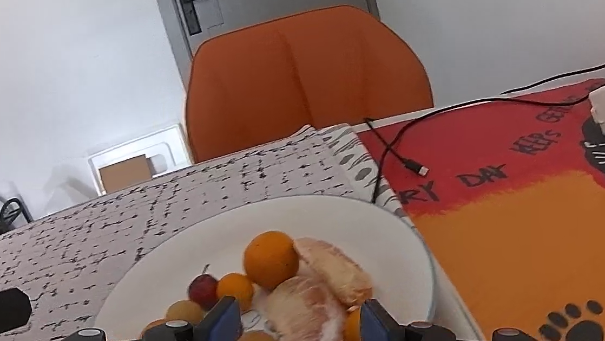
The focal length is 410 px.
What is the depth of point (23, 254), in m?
0.435
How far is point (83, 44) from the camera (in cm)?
145.0
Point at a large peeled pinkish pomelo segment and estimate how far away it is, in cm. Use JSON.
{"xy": [308, 339], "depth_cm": 20.0}
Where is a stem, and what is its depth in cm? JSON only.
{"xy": [205, 269], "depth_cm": 28.6}
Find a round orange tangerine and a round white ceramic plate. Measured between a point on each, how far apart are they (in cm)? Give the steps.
Round orange tangerine: at (270, 259), depth ≈ 25.4 cm
Round white ceramic plate: at (400, 231), depth ≈ 23.5 cm
Gap across the image ≈ 8.0 cm
Depth gap = 25.4 - 23.5 = 1.9 cm
Total distance = sqrt(gap across the image^2 + depth gap^2) = sqrt(8.0^2 + 1.9^2) = 8.2 cm
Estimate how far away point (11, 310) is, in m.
0.154
